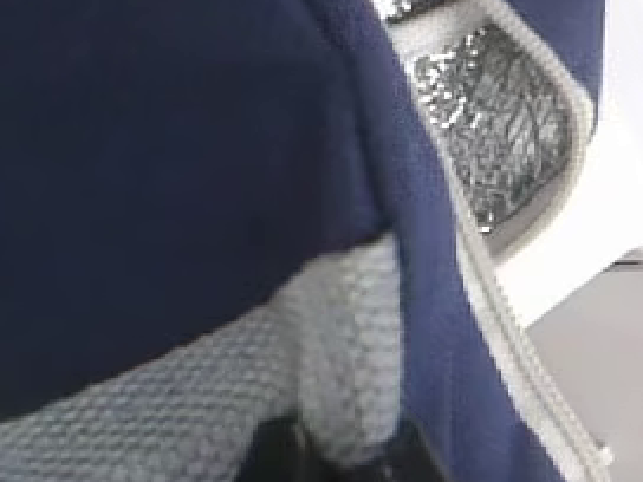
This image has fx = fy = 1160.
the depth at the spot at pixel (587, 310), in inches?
51.1 in
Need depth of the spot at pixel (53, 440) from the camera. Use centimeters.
11.9 cm
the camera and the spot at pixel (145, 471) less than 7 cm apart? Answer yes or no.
no
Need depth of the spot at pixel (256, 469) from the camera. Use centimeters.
10.4 cm
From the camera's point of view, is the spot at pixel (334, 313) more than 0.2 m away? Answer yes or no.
no
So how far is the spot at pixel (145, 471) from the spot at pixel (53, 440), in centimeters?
1.0 cm
